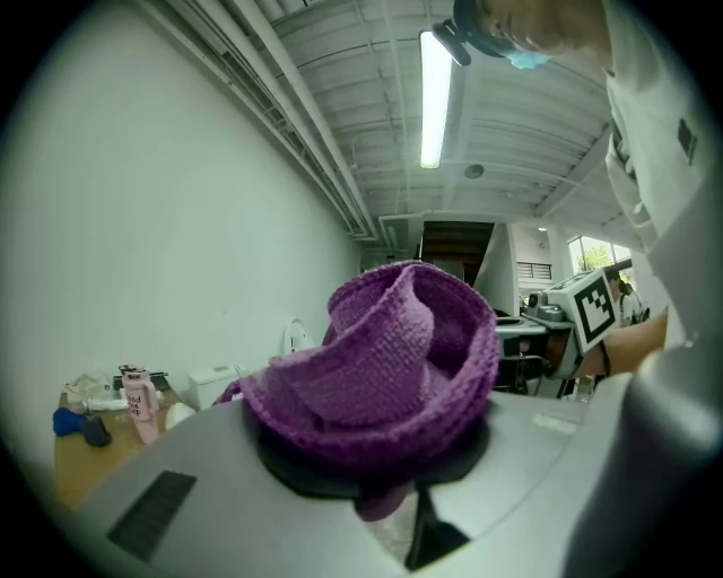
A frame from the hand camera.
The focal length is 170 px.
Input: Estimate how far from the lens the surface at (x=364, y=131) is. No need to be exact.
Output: 5 feet
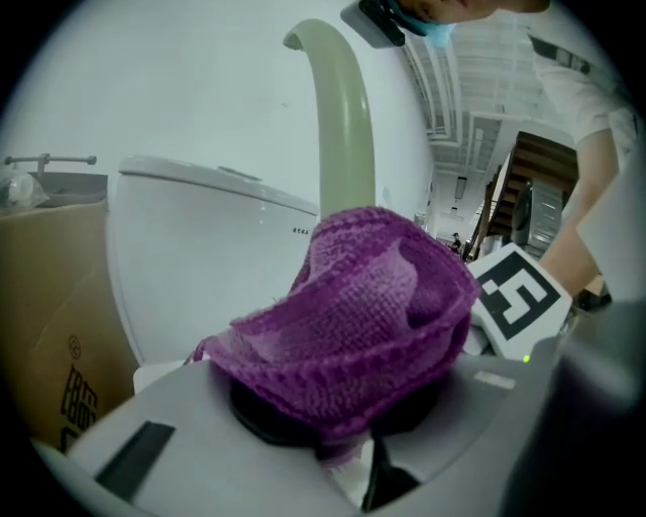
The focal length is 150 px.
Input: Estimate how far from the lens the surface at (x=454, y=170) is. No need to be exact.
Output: 8 feet
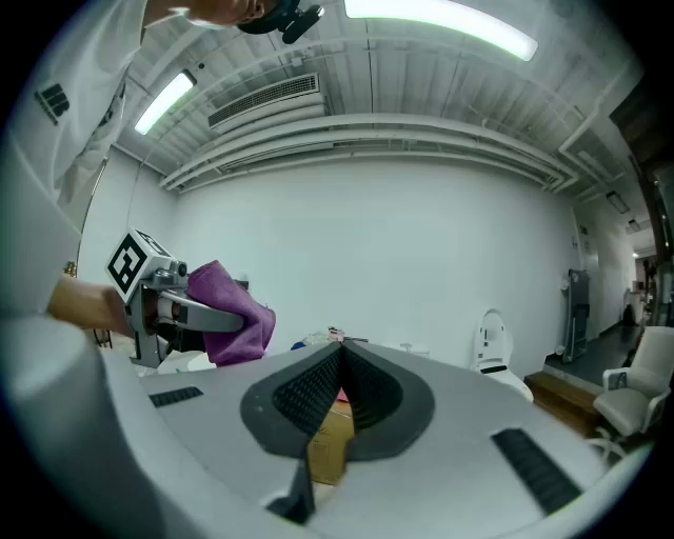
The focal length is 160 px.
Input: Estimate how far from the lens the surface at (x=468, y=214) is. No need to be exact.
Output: 4 feet
